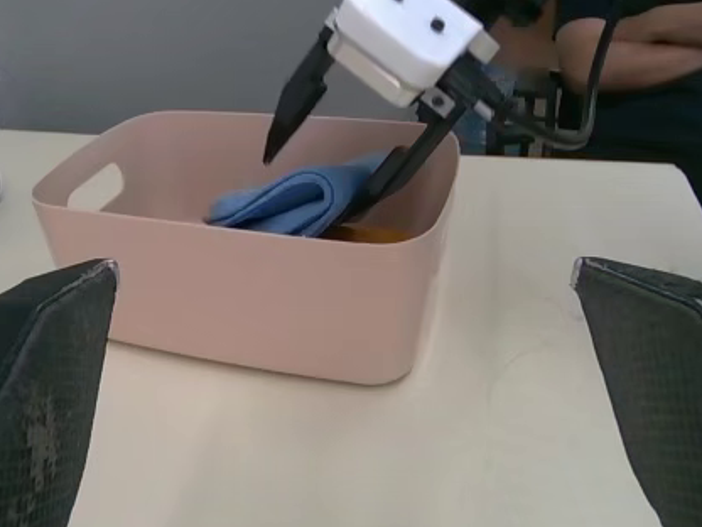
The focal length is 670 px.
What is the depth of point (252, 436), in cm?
32.8
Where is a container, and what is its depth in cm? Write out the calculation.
Pixel: (358, 333)
Edges: (34, 203), (440, 261)
Size in the image = √((440 - 34)² + (261 - 203)²) = 410 px
Real size ≈ 21.7 cm
Distance = focal length · real size / size in the image = 670 · 21.7 / 410 = 35.5 cm
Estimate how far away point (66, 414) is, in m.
0.078
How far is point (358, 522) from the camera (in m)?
0.281
